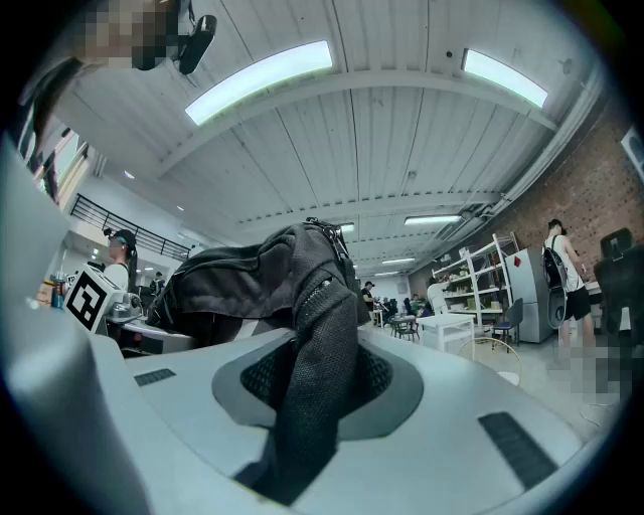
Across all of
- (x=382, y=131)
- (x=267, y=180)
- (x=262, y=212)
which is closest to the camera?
(x=382, y=131)

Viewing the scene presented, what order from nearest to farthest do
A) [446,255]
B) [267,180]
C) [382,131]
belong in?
1. [382,131]
2. [267,180]
3. [446,255]

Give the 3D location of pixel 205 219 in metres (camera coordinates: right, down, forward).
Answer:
(-2.695, -0.808, 2.968)

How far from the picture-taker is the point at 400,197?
8.359 ft

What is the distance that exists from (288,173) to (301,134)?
65.9 centimetres

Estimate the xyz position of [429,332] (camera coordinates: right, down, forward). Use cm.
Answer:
(170.2, 124.2, 197.2)

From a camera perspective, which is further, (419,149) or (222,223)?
(222,223)

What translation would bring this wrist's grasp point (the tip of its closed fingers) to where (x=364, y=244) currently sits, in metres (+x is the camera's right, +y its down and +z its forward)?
(1.363, -0.364, 4.634)

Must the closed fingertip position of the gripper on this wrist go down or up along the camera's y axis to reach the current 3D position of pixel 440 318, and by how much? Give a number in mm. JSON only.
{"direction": "down", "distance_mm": 946}

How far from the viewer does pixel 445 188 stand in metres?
2.23

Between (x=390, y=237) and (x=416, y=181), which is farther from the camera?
(x=390, y=237)

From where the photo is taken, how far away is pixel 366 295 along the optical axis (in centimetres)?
394.6

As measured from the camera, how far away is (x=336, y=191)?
2.46 meters

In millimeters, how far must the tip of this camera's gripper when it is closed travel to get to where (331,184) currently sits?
2505

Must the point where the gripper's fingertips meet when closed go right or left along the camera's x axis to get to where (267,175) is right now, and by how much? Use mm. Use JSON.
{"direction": "left", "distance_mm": 819}

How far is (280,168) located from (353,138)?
1.07m

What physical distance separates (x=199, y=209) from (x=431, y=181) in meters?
4.46

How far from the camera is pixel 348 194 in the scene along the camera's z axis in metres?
2.54

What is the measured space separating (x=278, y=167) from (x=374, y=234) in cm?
313.2

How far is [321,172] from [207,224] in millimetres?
3025

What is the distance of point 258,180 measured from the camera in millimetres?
2127

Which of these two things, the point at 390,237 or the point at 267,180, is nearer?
the point at 267,180

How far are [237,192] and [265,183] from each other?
0.56 metres

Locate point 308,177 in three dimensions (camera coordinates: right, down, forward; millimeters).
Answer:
(-211, -1172, 2155)

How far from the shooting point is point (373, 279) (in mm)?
6642

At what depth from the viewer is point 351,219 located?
132.18 inches

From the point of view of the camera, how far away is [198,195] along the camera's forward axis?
221.7 centimetres
